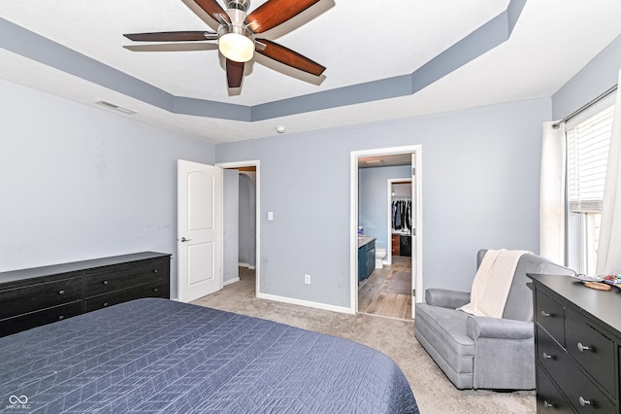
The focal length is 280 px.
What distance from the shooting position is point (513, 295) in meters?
2.15

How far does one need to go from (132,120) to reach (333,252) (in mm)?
2988

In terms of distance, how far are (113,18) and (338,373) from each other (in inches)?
99.3

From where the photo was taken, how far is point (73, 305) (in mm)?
2408

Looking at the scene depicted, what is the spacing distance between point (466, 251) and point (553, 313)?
1.77m

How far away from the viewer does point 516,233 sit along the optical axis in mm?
2818

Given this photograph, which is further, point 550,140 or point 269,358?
point 550,140

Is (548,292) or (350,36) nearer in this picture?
(548,292)

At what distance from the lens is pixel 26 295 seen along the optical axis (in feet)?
6.98

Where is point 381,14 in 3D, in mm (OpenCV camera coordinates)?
(466, -1258, 1802)

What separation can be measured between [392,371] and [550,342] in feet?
2.72

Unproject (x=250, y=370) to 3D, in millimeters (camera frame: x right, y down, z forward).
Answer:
(-254, 695, 1172)

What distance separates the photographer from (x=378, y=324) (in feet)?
10.5

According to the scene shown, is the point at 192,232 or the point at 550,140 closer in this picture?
the point at 550,140

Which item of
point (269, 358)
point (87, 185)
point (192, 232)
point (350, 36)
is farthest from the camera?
point (192, 232)

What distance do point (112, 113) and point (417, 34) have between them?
3229 millimetres

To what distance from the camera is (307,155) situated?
3.84 metres

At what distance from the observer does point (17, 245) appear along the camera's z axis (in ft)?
7.98

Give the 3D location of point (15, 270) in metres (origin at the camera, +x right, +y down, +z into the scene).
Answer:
(-2.57, 0.55, 2.40)

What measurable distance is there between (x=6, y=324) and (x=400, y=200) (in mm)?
7988

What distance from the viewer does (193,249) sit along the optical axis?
4012 millimetres

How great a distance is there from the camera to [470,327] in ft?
6.50

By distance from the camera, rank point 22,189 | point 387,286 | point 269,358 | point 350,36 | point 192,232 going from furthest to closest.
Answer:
1. point 387,286
2. point 192,232
3. point 22,189
4. point 350,36
5. point 269,358
